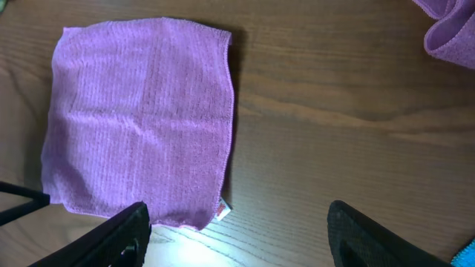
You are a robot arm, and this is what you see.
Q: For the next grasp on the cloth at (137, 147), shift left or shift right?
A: left
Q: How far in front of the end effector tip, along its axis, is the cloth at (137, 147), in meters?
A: about 0.221 m
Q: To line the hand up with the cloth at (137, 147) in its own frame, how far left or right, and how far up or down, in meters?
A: left 0.137 m / down 0.086 m
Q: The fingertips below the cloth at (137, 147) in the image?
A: yes
